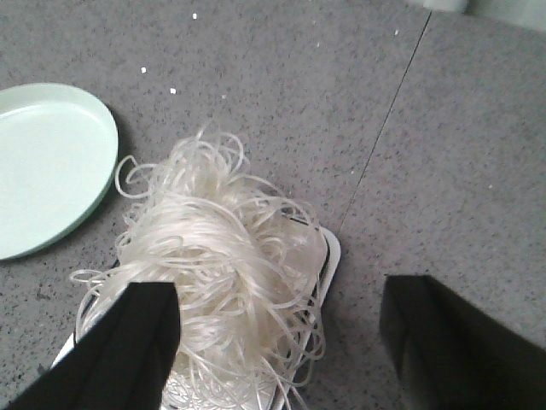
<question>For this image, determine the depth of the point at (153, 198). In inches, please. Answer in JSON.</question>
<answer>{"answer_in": 10}</answer>
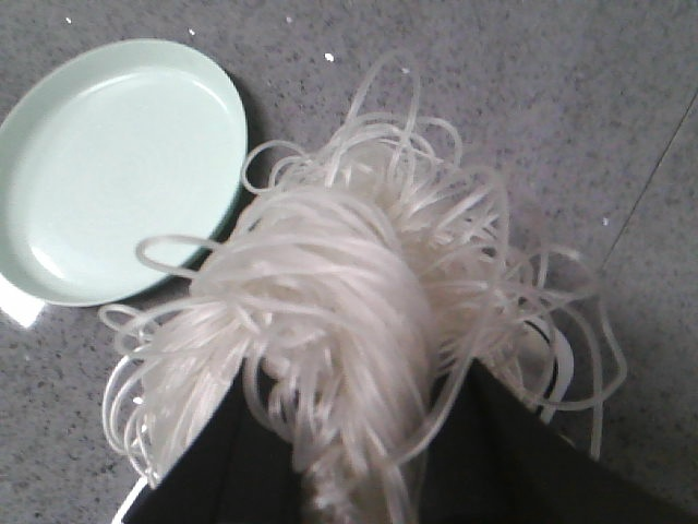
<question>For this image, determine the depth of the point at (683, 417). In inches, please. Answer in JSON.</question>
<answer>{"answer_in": 10}</answer>
